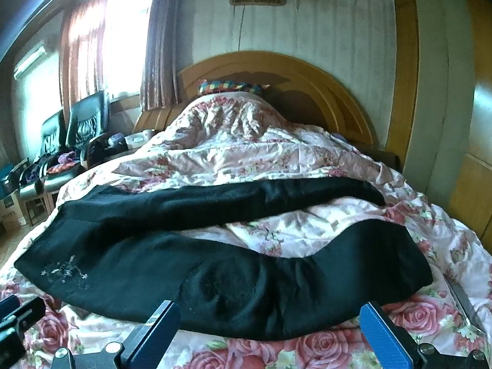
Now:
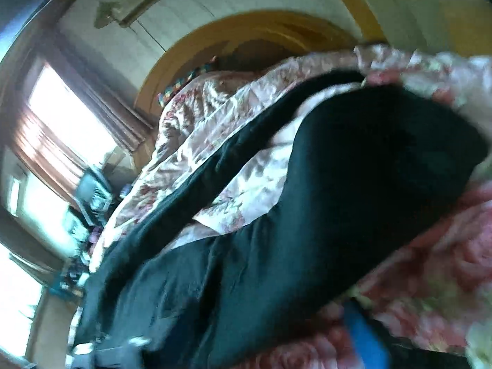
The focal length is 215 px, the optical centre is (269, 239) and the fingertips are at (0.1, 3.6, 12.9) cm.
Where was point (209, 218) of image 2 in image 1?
[247, 234]
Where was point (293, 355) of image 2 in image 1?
[325, 339]
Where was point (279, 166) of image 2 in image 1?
[314, 232]
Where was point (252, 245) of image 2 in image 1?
[297, 275]
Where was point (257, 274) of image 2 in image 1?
[311, 297]
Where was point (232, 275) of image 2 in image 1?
[287, 289]
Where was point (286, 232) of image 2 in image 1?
[330, 281]
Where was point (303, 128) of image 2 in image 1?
[357, 229]
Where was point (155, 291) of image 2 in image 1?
[184, 264]
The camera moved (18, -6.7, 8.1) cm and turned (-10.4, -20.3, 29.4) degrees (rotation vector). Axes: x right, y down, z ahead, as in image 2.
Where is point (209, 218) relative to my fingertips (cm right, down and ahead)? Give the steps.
Match in image 1: (247, 234)
Lens distortion: small
Corrected for the turn = (247, 234) rotated by (10.4, 20.3, -29.4) degrees = (312, 187)
Parallax in x = 312 − 209 = 103 px
Pixels from centre = 312 − 269 = 43 px
Depth = (focal length × move right − pixels from centre × move ahead) / parallax = (215 × 18 − 43 × 8.1) / 103 = (3870 − 348.3) / 103 = 3521.7 / 103 = 34.2 cm
Right of the camera ≈ -9.9 cm
Down from the camera ≈ -3.5 cm
From the fingertips = (right, down, depth) − fingertips = (-9.9, -3.5, 34.2) − (0.1, 3.6, 12.9) = (-10.0, -7.1, 21.3) cm
Is that point where the fingertips would close? no
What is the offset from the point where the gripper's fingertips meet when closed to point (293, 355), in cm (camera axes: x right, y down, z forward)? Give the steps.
Match in image 1: (325, 339)
Lens distortion: too large to triangulate
Estimated depth ≈ 13.5 cm
Right of the camera ≈ 1.7 cm
Down from the camera ≈ 8.2 cm
From the fingertips = (right, down, depth) − fingertips = (1.7, 8.2, 13.5) − (0.1, 3.6, 12.9) = (1.6, 4.6, 0.6) cm
Is that point where the fingertips would close? no
